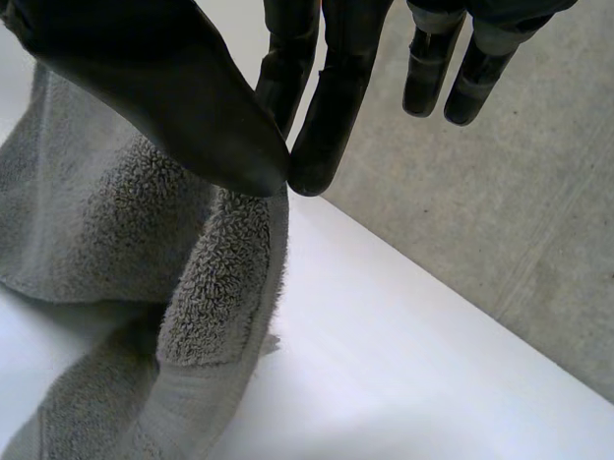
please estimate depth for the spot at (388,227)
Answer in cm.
Roughly 83.3 centimetres.

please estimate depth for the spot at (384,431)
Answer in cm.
It's 33.4 centimetres away.

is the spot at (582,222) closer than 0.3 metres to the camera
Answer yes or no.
no

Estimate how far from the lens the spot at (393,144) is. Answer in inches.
Estimated at 32.8 inches.

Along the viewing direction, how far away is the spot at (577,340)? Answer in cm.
Maybe 56.2 centimetres.

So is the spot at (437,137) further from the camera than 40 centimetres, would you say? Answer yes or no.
yes

